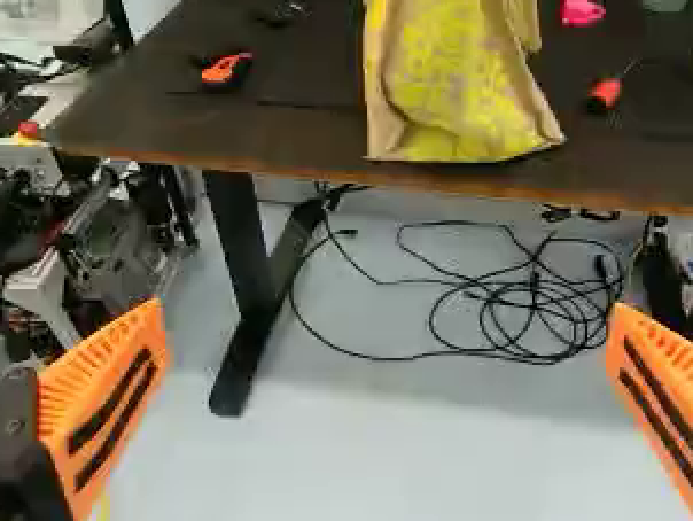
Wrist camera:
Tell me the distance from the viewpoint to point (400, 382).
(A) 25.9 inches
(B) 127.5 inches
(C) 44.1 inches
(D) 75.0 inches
C
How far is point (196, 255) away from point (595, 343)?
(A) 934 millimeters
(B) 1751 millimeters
A
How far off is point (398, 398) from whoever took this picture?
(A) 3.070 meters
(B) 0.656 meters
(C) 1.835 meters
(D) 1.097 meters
D
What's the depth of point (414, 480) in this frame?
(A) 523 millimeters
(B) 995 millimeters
B
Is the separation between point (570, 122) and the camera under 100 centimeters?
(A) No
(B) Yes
B
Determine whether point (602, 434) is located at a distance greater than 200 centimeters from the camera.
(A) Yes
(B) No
B
